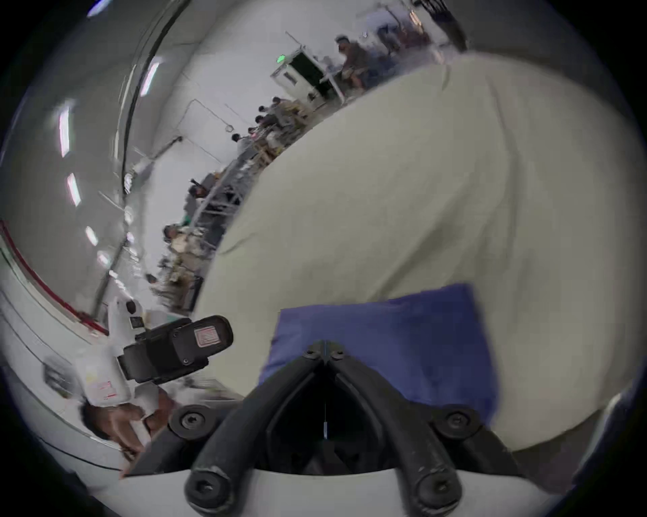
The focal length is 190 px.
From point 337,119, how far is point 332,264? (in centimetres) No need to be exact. 94
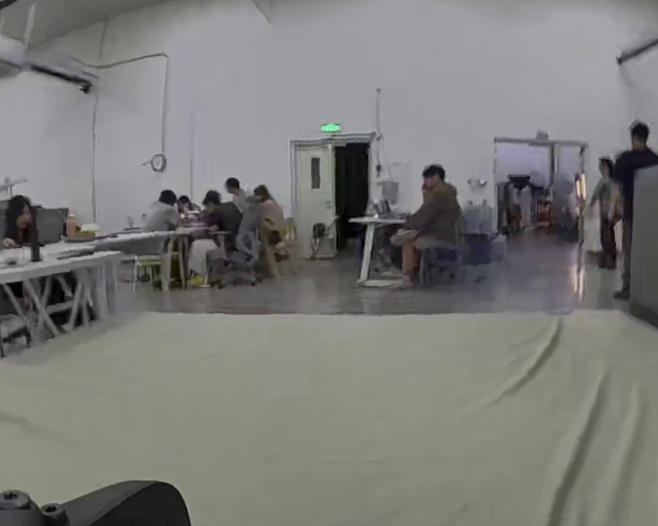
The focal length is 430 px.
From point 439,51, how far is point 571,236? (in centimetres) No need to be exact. 410
